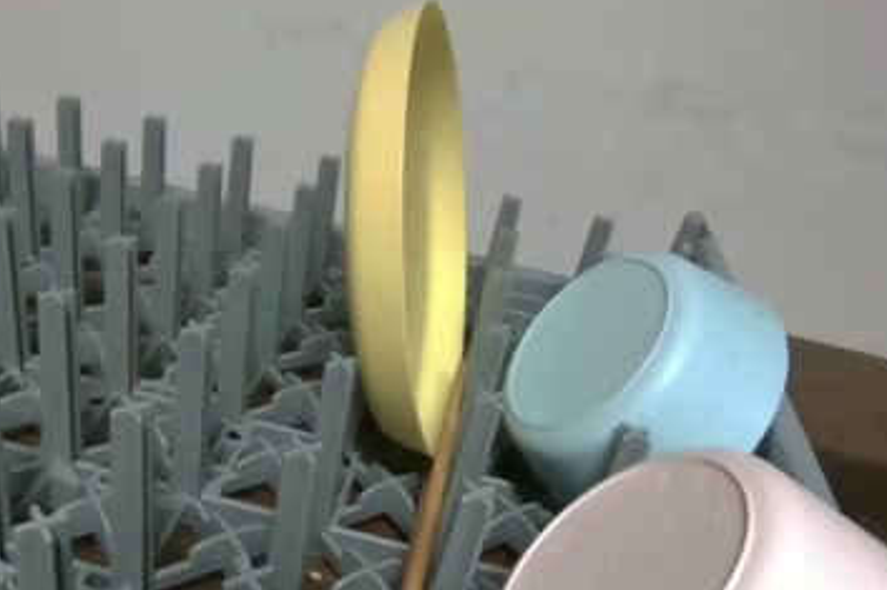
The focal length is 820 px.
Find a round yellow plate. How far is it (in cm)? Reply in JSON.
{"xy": [390, 310], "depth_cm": 26.4}
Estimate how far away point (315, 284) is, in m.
0.490
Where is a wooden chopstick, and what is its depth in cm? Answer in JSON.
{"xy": [428, 510], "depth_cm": 30.0}
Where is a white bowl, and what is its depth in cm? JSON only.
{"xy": [697, 556], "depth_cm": 19.9}
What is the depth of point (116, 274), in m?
0.357
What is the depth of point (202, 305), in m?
0.447
